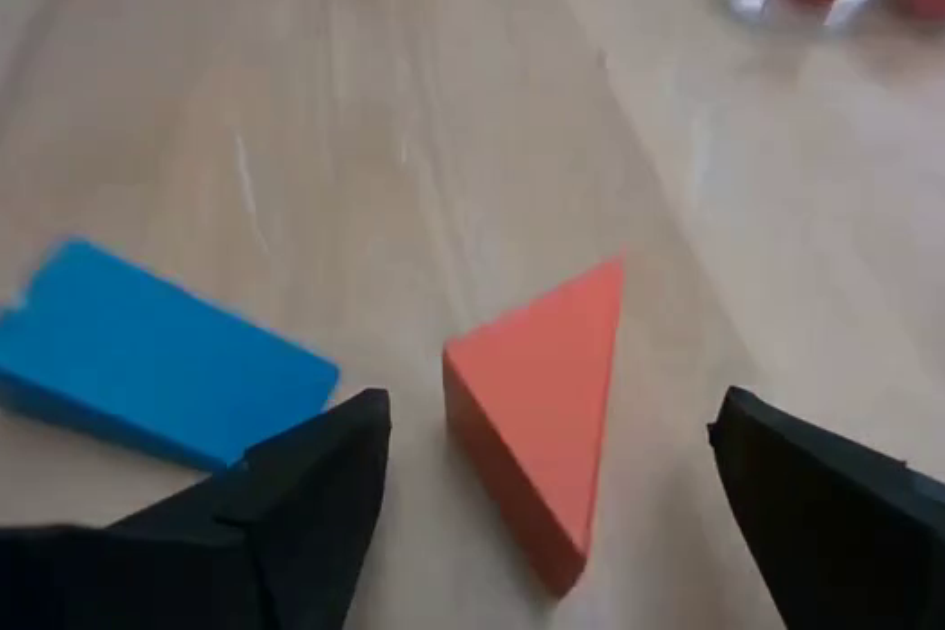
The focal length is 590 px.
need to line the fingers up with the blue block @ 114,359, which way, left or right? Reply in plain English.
In the photo, the blue block @ 114,359 is found to the left of the gripper.

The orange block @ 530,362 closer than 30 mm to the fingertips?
yep

